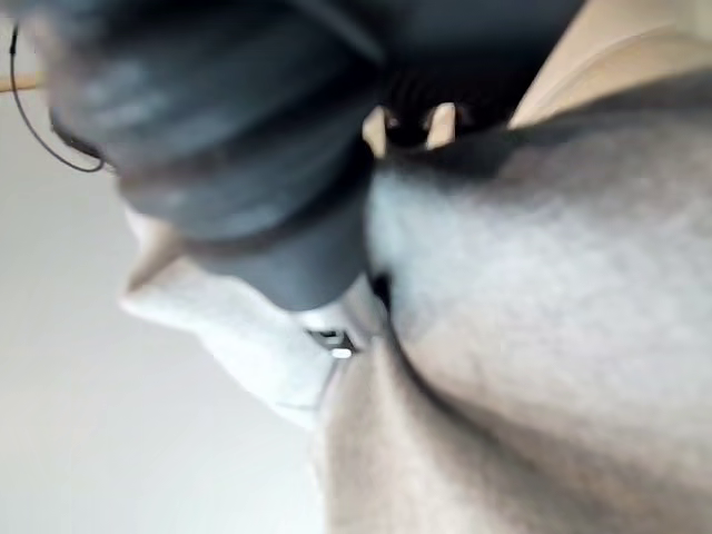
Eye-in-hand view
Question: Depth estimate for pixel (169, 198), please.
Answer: 61 millimetres

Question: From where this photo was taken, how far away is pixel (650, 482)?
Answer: 61 millimetres

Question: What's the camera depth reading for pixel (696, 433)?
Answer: 59 millimetres

